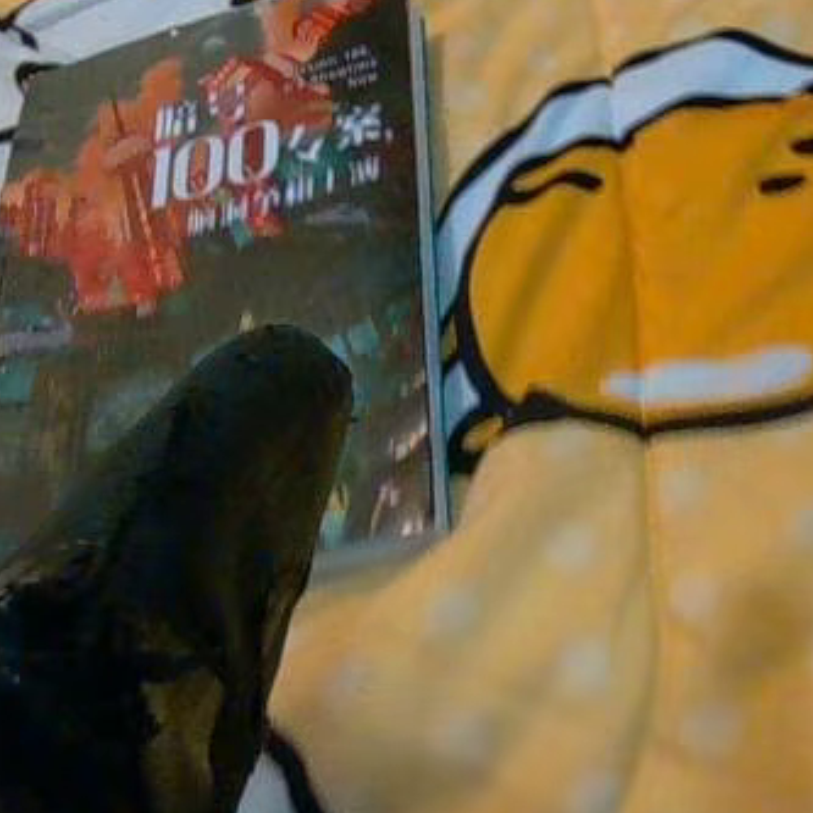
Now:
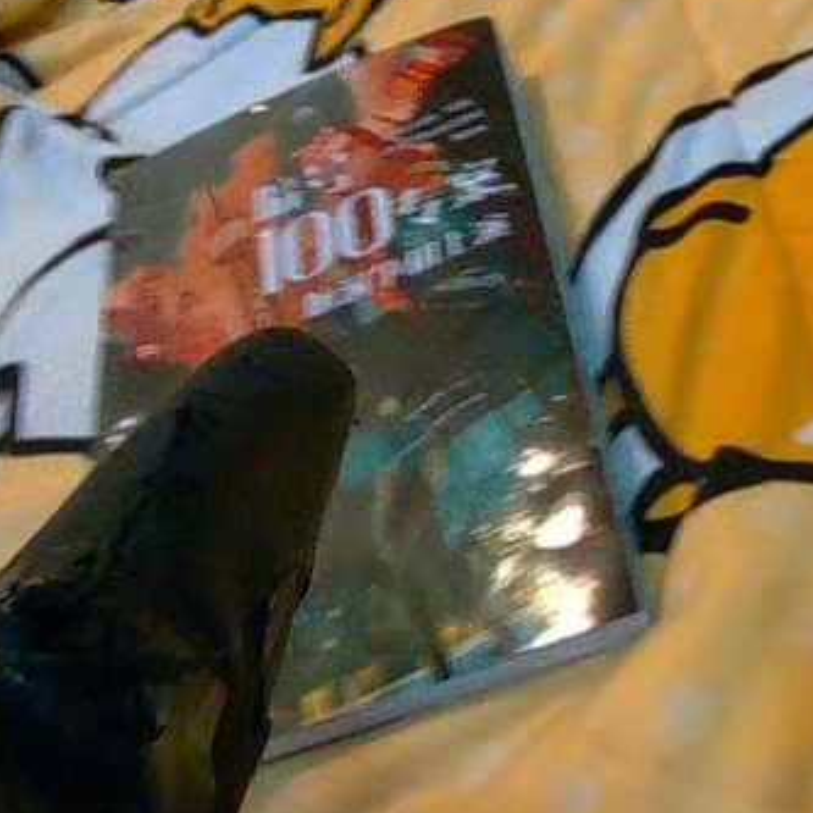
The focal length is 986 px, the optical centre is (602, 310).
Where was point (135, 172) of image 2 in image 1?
[48, 79]
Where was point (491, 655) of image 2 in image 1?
hidden
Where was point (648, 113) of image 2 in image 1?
[532, 82]
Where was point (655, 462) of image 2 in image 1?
[474, 396]
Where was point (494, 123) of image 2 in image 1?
[387, 73]
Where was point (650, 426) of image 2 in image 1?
[477, 364]
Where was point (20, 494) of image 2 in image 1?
out of view
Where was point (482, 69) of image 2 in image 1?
[388, 22]
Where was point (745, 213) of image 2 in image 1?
[598, 183]
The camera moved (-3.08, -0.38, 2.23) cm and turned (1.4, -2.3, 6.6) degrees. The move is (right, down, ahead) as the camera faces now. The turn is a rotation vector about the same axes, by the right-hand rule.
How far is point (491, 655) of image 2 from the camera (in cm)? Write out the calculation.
Match in image 1: hidden, so can't triangulate
Depth by eye ≈ 20.2 cm
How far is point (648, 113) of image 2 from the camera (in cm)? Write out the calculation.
Match in image 1: (532, 82)
Lens distortion: small
Corrected for the turn = (532, 82) rotated by (-1.4, 2.3, -6.6) degrees = (548, 115)
Disparity in x = 548 - 648 = -100 px
Pixels from centre = 548 - 602 = -54 px
Depth = (focal length · move right - pixels from centre · move ahead) / disparity = (986 · (-3.08) - (-54) · 2.23) / (-100) = (-3036.88 - (-120.42)) / (-100) = -2916.46 / (-100) = 29.2 cm
